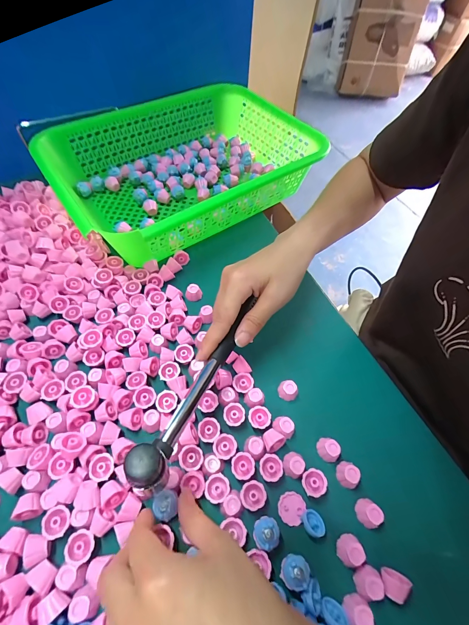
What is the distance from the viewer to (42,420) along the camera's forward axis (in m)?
0.257

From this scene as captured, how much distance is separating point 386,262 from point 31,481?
146.3cm

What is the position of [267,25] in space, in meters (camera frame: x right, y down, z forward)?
(0.078, -0.669, 0.654)

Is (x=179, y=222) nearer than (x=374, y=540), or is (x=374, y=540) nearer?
(x=374, y=540)

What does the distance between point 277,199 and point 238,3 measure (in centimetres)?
29.2

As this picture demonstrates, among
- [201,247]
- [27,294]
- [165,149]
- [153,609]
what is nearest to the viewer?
[153,609]

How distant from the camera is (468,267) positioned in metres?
0.215

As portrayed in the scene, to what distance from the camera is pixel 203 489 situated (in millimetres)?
235

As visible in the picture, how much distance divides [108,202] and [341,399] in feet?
1.403

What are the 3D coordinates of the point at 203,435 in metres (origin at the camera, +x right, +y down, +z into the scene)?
(-0.029, 0.113, 0.257)

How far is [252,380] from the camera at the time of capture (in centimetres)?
28.7

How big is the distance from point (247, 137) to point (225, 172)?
0.093m

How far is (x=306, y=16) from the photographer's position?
0.843 m

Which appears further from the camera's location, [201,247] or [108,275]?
[201,247]

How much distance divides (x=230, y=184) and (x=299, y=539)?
458 millimetres

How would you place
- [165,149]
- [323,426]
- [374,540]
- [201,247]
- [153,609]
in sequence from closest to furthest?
[153,609], [374,540], [323,426], [201,247], [165,149]

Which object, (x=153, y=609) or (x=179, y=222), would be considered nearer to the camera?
(x=153, y=609)

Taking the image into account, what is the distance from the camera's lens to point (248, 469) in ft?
0.803

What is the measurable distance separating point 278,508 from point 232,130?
59.8 centimetres

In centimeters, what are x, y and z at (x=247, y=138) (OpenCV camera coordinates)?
(2.4, -32.3, 52.1)

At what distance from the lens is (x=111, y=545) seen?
8.89 inches

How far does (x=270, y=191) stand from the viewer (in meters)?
0.402

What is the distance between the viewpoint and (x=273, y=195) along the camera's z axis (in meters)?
0.416
